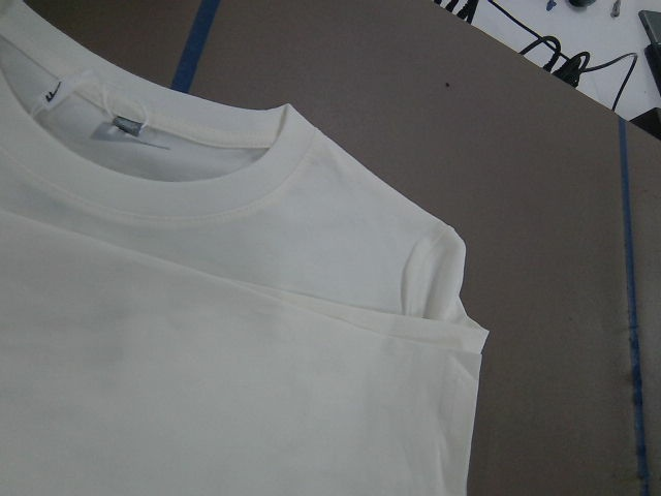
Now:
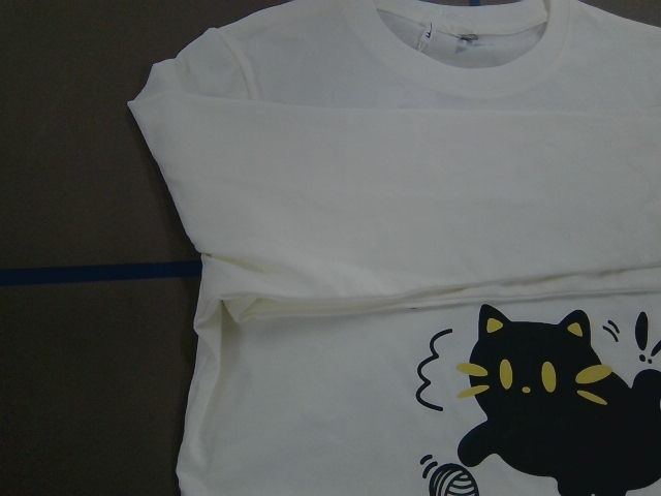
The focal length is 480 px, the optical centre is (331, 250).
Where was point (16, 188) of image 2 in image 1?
out of view
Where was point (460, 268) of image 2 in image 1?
out of view
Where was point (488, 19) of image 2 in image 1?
[180, 112]
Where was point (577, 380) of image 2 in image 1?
out of view
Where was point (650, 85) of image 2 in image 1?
[377, 278]
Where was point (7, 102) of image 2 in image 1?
out of view
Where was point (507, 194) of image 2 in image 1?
[47, 387]
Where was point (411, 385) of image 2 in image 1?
out of view
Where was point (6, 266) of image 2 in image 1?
out of view
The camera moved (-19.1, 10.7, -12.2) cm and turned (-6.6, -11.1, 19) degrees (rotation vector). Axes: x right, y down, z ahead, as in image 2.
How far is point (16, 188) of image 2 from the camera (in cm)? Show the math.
Match in image 1: out of view, so can't triangulate
Depth ≈ 30.0 cm
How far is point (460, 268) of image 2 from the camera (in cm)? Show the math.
Match in image 1: out of view, so can't triangulate
Depth ≈ 33.2 cm
